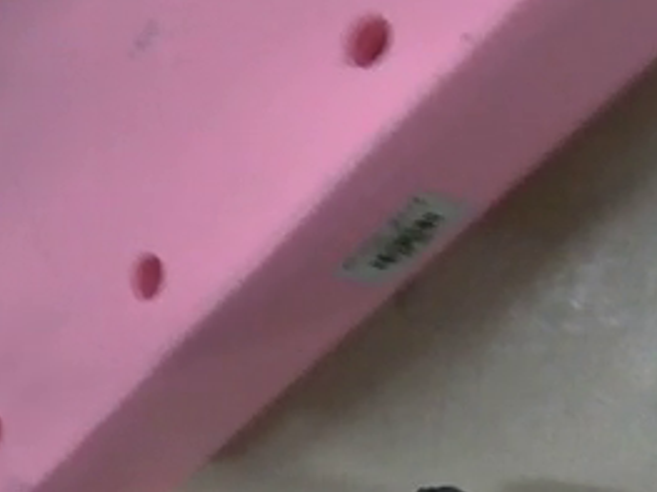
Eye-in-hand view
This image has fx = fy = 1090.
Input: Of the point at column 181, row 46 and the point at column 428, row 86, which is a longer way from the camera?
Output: the point at column 181, row 46
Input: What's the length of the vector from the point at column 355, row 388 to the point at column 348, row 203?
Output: approx. 5.7 centimeters
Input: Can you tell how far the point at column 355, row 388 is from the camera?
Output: approx. 17.8 centimeters
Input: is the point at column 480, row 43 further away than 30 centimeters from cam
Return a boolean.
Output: false
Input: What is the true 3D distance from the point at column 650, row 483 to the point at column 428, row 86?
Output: approx. 6.8 centimeters
